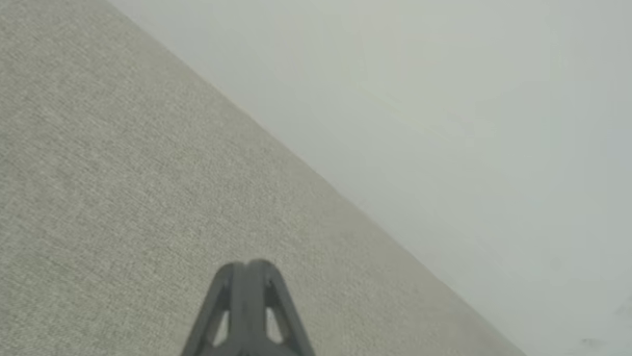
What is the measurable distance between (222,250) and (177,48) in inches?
15.82

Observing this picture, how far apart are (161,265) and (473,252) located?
61.7cm

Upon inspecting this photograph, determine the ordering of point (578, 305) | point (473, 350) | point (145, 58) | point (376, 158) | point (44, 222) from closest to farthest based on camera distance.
point (44, 222)
point (145, 58)
point (473, 350)
point (376, 158)
point (578, 305)

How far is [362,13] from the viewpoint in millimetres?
600

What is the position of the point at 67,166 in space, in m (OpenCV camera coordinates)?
(-0.120, -0.006, 0.239)

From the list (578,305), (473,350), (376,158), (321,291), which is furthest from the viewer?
(578,305)

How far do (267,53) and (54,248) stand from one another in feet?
1.498

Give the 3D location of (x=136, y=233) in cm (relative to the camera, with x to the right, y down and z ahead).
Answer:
(-8.8, 2.7, 24.3)

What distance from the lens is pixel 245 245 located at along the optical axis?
11.97 inches

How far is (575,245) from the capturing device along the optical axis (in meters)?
0.766

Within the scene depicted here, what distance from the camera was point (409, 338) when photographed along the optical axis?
0.378 metres

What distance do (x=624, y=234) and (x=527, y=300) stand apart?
0.167 m

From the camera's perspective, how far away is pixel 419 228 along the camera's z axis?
750mm

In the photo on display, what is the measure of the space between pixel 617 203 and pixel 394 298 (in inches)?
18.90

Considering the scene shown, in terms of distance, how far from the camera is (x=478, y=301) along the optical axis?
2.697ft

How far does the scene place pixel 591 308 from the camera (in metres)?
0.831

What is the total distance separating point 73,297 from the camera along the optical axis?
0.194 metres

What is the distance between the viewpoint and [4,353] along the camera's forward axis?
161mm

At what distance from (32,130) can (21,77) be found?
39 millimetres

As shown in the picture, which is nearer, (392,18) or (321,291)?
(321,291)

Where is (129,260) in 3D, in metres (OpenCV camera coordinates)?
(-0.087, 0.038, 0.229)

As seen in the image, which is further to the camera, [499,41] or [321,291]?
[499,41]

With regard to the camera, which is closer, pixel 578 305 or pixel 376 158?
pixel 376 158
